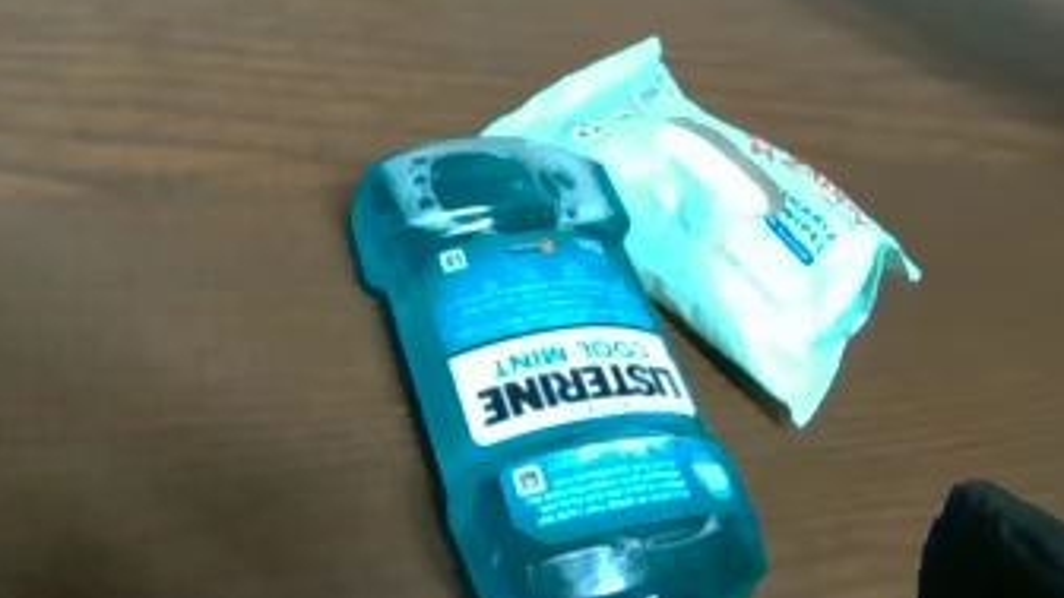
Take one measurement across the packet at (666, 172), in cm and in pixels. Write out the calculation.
Real span ≈ 12.4 cm
Edge pixels: (561, 79), (850, 335)
Span in the image = √((850 − 561)² + (335 − 79)²) = 386 px
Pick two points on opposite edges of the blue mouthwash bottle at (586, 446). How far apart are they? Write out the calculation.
Real span ≈ 6.2 cm
Edge pixels: (444, 505), (693, 403)
Span in the image = √((693 − 444)² + (505 − 403)²) = 269 px
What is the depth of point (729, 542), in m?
0.217
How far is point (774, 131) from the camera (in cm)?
39.0
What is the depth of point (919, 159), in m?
0.396
